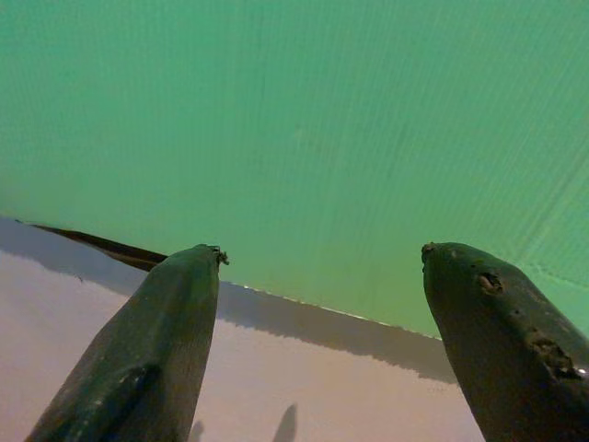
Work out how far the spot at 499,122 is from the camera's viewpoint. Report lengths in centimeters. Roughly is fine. Roughly 13 cm.
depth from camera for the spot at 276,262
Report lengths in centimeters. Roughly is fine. Roughly 19 cm.
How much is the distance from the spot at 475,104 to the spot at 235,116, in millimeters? Roughly 90 mm.
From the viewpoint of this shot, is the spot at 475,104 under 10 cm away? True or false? False.
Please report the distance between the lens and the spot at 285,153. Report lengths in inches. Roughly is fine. Roughly 6 in.
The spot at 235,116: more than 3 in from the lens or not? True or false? True.
